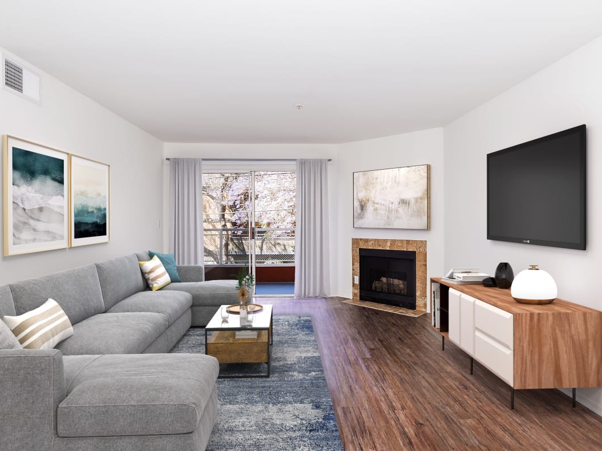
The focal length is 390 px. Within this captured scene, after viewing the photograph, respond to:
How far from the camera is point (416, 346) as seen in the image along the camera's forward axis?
3.92m

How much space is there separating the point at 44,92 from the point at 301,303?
404 centimetres

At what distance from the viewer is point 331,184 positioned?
6.42 meters

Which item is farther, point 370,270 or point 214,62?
point 370,270

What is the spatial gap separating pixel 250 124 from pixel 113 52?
7.32 feet

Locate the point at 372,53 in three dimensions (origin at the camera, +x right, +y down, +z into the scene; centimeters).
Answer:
(52, -126, 287)

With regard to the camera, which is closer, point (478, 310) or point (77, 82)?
point (478, 310)

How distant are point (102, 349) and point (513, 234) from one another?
3.37 m

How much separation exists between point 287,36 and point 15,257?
2.64 metres

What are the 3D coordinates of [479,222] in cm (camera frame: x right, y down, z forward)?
(192, -3, 418)

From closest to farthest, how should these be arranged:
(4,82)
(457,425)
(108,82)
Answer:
(457,425) < (4,82) < (108,82)

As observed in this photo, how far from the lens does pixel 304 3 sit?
2202 mm

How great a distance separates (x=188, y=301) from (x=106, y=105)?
2291 millimetres

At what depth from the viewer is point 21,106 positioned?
314cm

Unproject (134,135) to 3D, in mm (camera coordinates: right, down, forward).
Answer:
(-2164, -1172, 5211)

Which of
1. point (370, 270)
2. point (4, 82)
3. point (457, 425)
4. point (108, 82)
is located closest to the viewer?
point (457, 425)

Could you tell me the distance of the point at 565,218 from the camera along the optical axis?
2.82m

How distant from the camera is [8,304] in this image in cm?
252

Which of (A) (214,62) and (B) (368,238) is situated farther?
(B) (368,238)

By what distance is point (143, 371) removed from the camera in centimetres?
208

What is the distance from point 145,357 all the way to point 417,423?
1.70 meters

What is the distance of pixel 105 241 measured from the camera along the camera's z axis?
4.39m

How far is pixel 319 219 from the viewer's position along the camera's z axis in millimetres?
6302
